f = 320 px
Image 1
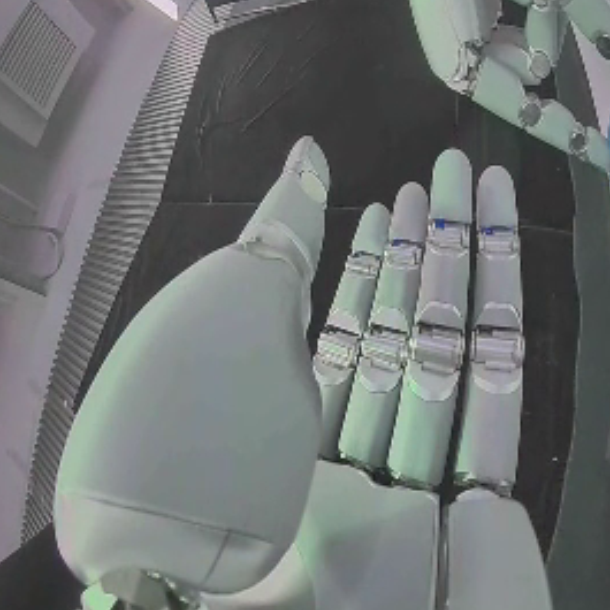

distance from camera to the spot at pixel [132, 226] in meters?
1.208 m

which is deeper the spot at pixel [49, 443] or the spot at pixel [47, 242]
the spot at pixel [47, 242]

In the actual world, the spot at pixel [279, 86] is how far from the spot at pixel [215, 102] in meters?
0.301 m

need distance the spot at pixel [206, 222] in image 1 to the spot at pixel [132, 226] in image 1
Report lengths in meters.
0.472 m

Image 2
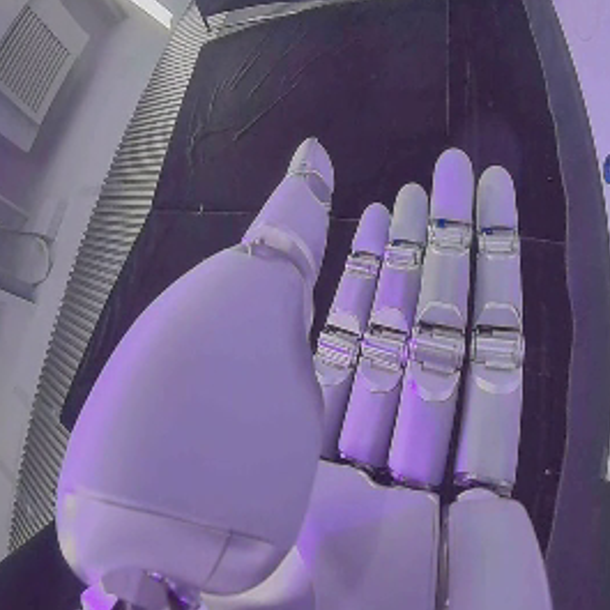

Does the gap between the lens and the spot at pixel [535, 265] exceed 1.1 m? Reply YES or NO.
NO

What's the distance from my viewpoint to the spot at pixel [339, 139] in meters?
0.864 m

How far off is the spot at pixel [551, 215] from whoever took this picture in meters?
0.619 m

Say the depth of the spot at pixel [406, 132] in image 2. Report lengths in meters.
0.792 m

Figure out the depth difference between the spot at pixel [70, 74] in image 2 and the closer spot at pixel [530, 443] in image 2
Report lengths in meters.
1.015 m

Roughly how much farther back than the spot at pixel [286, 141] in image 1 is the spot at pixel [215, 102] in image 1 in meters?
0.188 m

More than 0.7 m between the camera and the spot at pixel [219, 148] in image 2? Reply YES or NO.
YES

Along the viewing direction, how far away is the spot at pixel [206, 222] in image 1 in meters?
0.996 m

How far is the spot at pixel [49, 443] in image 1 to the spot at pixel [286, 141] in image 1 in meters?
1.549 m

